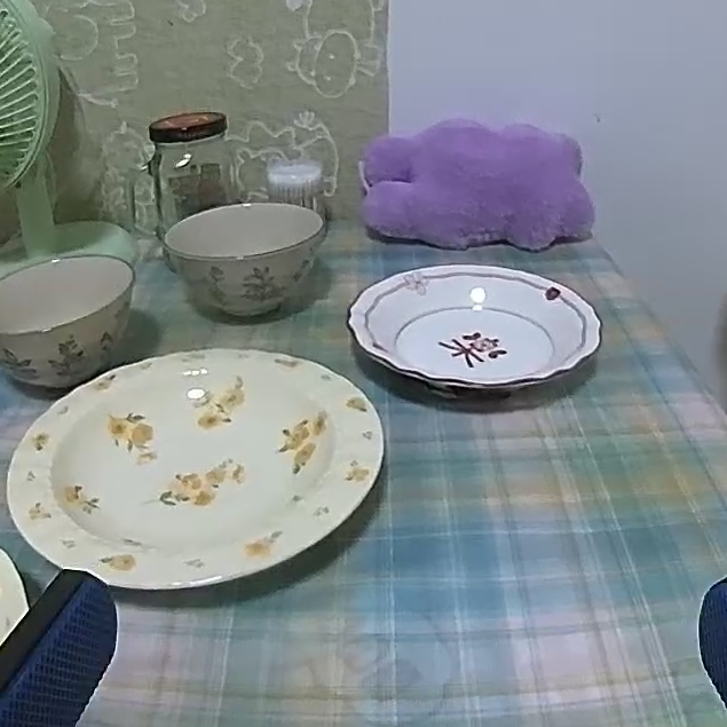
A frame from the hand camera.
[request] Is the round cream floral plate at (191, 468) farther from the left or right edge of the photo?
[reply] right
[request] Starting from the centre of the picture, which direction leads away from the round cream floral plate at (191, 468), left or right?
[reply] right
